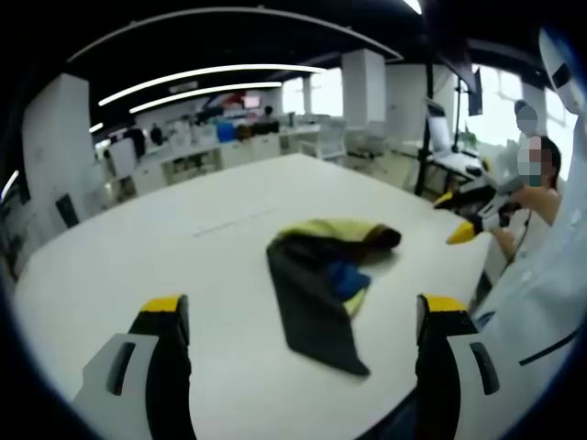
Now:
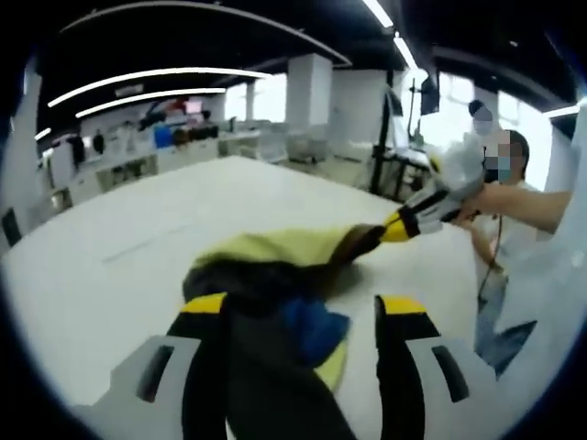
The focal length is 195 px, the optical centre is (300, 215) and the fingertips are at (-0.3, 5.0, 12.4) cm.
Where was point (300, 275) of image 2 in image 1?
[343, 246]
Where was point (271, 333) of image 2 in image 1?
[320, 279]
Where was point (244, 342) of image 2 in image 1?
[304, 283]
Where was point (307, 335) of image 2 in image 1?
[341, 283]
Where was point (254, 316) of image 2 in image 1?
[311, 270]
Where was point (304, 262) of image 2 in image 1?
[347, 239]
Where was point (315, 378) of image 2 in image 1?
[341, 307]
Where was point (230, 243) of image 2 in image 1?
[303, 223]
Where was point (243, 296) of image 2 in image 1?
[307, 257]
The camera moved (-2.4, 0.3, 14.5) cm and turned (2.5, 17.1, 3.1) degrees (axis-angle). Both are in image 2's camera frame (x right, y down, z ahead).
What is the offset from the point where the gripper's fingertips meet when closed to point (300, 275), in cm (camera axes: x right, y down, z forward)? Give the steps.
Match in image 1: (343, 246)
Lens distortion: small
Without the rotation = (343, 246) rotated by (-2.5, -17.1, -3.1) degrees = (286, 253)
Parallax in y = 253 - 275 = -22 px
Pixels from centre = 253 - 215 = 38 px
Depth = (focal length * move down - pixels from centre * move ahead) / parallax = (195 * 0.3 - 38 * 14.5) / (-22) = (58.5 - 551) / (-22) = -492.5 / (-22) = 22.4 cm
Right of the camera: about 0.0 cm
Down from the camera: about 7.2 cm
Offset = (right, down, depth) - fingertips = (0.0, 7.2, 22.4) - (-0.3, 5.0, 12.4) = (0.3, 2.2, 10.0) cm
Between the fingers? no
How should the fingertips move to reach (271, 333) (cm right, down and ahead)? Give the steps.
Match in image 1: (320, 279)
Lens distortion: too large to triangulate
Depth by eye: about 17.6 cm
Right of the camera: about -3.1 cm
Down from the camera: about 12.4 cm
Offset = (right, down, depth) - fingertips = (-3.1, 12.4, 17.6) - (-0.3, 5.0, 12.4) = (-2.8, 7.4, 5.2) cm
Between the fingers? no
